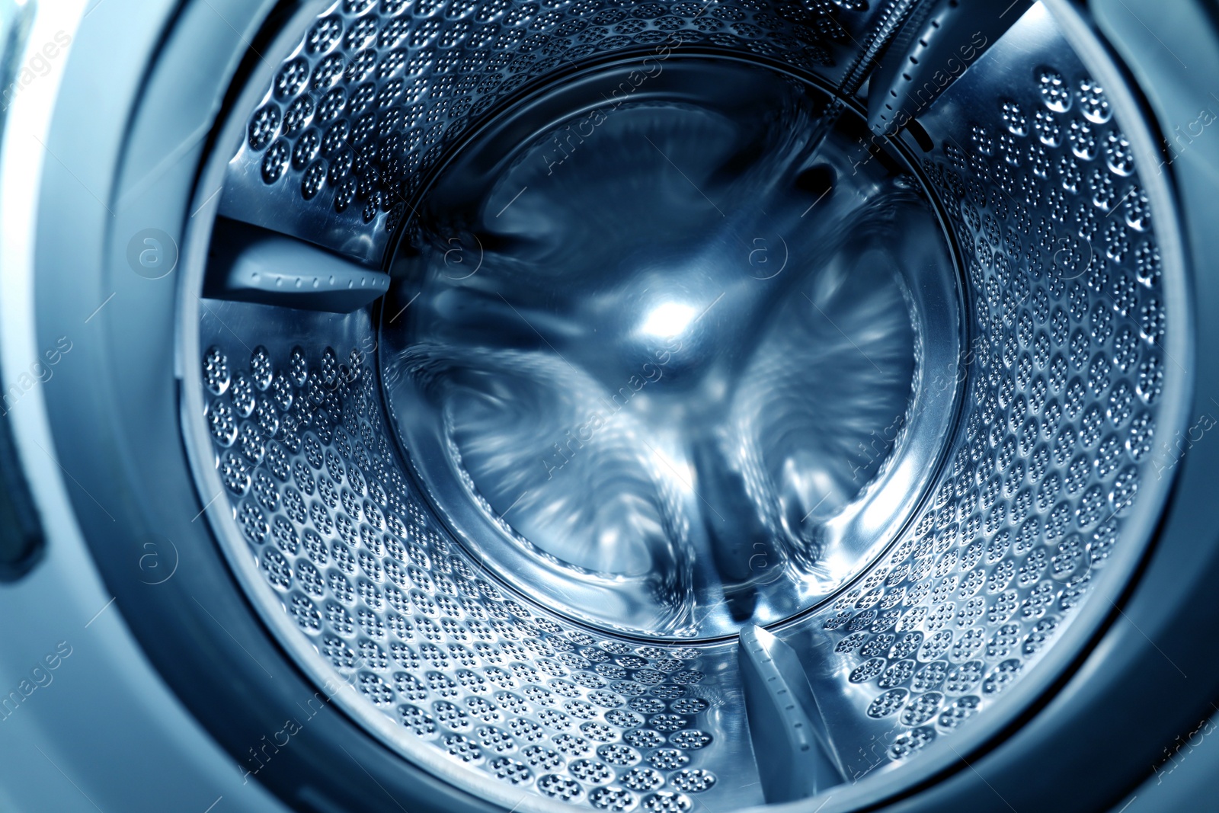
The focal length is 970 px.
For a 82 centimeters opening, is the circular drum shape near (674, 347) narrow enough?
Answer:
yes
What depth would a depth sensor at the camera report for the circular drum shape near (674, 347)?
Answer:
78.3 centimeters
